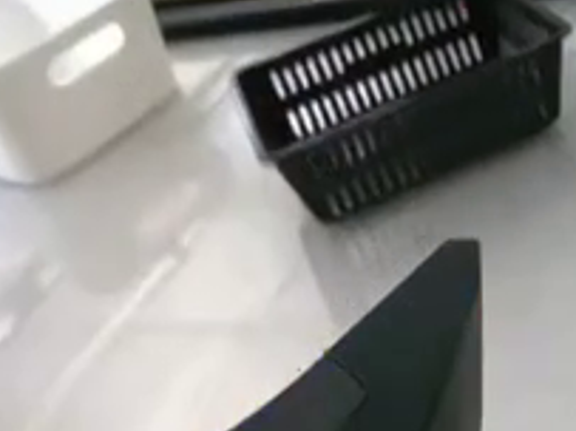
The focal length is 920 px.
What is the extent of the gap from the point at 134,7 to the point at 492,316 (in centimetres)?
36.1

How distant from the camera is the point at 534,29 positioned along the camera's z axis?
46.5cm

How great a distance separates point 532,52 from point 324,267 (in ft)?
0.488

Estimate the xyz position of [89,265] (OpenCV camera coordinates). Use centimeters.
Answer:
(-10.5, 2.5, 53.9)

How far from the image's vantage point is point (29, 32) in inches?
30.13

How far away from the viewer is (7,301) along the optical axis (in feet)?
1.757

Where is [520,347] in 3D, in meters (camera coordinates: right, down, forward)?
(0.096, 0.054, 0.375)

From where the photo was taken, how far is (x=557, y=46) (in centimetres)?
43.9

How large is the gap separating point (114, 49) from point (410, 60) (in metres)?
0.211

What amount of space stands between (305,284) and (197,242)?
8.7 centimetres

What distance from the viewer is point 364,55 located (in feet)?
1.756

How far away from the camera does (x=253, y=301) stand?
0.461 meters

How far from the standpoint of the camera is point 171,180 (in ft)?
1.937

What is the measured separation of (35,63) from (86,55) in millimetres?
46

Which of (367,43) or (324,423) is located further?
(367,43)

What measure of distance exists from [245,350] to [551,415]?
0.150 meters

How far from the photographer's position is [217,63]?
730 mm

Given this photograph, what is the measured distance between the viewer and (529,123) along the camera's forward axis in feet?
1.522

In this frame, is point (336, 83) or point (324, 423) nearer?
point (324, 423)

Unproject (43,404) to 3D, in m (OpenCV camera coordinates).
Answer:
(-0.106, 0.083, 0.454)
